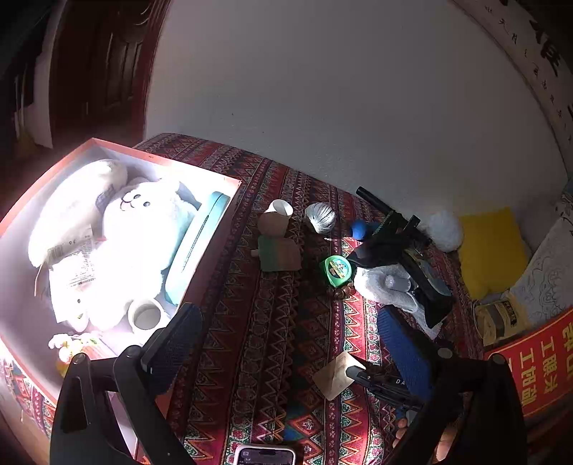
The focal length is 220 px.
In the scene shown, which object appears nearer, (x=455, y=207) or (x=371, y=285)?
(x=371, y=285)

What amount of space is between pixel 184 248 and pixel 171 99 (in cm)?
68.6

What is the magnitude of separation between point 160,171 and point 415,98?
2.289 ft

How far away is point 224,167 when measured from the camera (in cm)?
50.5

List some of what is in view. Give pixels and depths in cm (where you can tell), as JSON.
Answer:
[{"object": "yellow cushion", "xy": [490, 246]}, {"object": "white knit cloth", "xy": [381, 286], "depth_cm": 40.0}, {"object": "tan paper card", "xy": [333, 373], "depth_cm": 27.7}, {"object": "white plush toy", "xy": [143, 229], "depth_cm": 21.8}, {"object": "red box", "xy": [200, 175], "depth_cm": 28.2}, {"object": "paper cup", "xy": [277, 216], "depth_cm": 40.7}]

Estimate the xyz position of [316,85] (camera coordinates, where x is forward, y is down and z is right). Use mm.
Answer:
(529, -456, 86)

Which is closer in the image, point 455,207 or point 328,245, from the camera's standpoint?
point 328,245

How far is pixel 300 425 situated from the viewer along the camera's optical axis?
8.38 inches

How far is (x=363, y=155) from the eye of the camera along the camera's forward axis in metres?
0.67

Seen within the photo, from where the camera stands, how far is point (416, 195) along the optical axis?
2.376ft

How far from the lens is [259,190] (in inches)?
19.14

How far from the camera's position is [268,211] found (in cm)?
40.5

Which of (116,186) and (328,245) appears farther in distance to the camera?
(328,245)

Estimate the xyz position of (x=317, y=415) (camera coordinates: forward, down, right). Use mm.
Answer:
(228, 237, 42)

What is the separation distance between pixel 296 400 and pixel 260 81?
29.97 inches

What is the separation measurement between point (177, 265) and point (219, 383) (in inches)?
6.08

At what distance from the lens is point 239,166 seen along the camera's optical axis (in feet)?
1.72

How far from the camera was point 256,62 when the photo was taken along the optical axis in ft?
1.62
